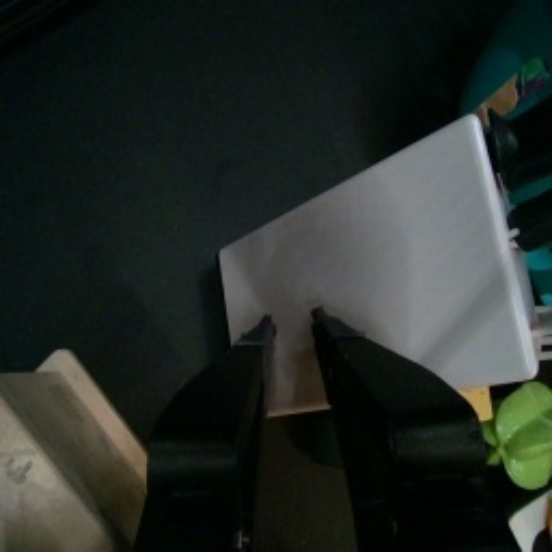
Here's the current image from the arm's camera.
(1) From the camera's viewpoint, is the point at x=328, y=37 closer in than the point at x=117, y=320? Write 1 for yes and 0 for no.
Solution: 0
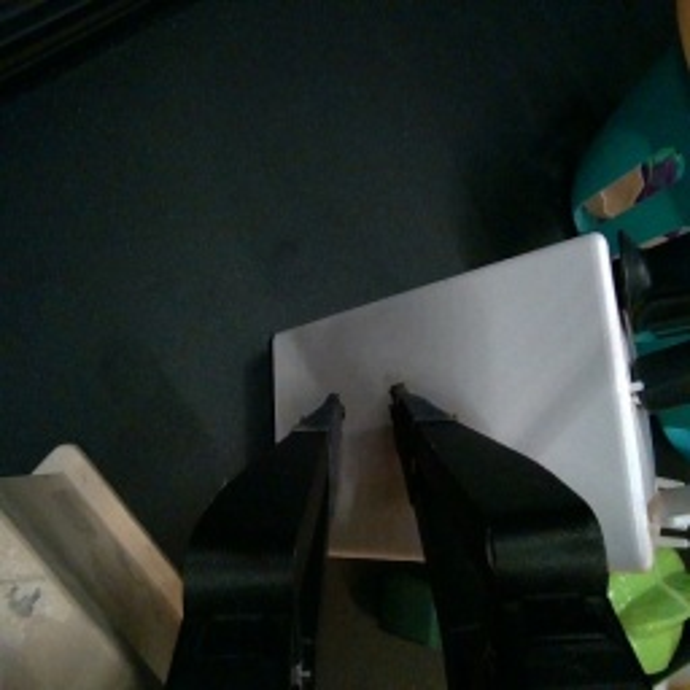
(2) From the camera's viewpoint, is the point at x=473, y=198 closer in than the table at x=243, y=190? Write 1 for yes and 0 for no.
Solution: 0
